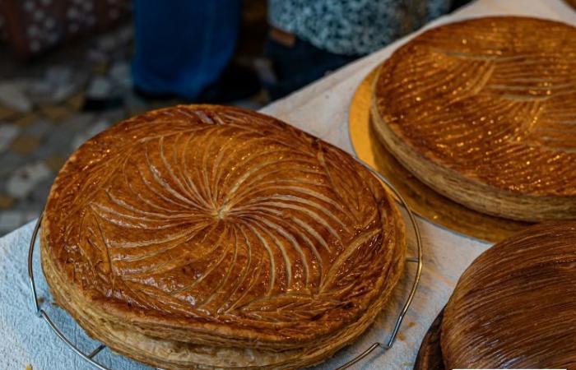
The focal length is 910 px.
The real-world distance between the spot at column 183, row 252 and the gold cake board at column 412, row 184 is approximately 25.6 cm.
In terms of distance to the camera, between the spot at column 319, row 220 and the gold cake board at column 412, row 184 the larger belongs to the gold cake board at column 412, row 184.
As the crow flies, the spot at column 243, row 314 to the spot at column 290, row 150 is 18.0 cm.
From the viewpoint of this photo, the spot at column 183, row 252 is 71.4 cm away.
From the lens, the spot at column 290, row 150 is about 80.5 cm away.
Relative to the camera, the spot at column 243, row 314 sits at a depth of 68.4 cm.
